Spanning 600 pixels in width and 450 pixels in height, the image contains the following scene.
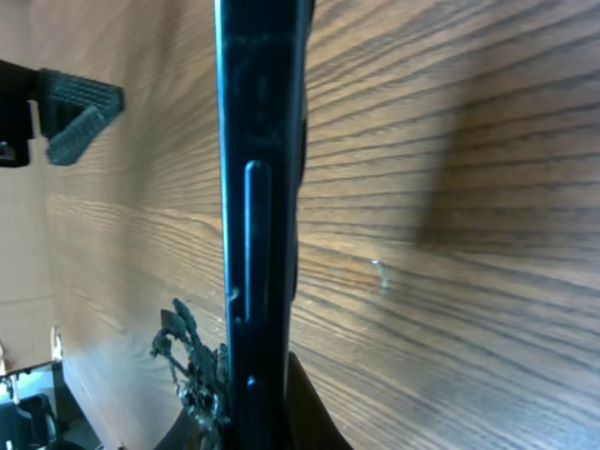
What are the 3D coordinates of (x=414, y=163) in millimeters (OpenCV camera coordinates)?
(50, -27, 183)

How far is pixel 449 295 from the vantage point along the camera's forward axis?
0.18 m

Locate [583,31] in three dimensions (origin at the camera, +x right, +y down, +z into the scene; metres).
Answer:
(0.090, -0.062, 0.135)

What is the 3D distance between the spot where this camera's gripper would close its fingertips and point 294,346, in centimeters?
16.9

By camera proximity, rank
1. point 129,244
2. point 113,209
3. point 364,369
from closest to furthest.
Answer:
point 364,369 < point 129,244 < point 113,209

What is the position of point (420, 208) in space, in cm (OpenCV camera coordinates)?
(5.3, -0.7, 18.4)

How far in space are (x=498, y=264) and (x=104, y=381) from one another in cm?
64.0

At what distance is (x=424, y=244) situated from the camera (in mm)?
184

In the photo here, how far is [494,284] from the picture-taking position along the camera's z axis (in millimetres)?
164

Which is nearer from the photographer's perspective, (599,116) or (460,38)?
(599,116)

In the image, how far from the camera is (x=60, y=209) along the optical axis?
72.0cm

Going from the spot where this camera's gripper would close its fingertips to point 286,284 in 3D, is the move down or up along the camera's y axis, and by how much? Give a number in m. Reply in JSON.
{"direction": "up", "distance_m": 0.025}

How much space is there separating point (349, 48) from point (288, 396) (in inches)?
7.01

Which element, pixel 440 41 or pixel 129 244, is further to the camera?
pixel 129 244

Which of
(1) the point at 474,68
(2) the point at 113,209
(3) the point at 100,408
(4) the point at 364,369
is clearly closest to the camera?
(1) the point at 474,68

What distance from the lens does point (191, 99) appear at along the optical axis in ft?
1.05

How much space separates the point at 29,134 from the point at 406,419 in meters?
0.30

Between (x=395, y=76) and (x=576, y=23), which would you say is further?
(x=395, y=76)

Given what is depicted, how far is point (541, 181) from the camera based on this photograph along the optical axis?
0.15 meters

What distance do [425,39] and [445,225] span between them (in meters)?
0.08

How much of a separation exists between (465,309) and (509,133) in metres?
0.07

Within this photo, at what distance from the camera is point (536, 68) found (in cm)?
14.6

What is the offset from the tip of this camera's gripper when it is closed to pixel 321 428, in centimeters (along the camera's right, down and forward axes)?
(1.1, -0.4, -3.3)

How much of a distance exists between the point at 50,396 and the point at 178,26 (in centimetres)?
351.1

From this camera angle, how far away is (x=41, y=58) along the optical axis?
2.310 ft

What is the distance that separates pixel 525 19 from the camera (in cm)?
14.6

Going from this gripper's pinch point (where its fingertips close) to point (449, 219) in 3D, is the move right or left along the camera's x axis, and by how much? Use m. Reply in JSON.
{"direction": "right", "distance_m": 0.070}
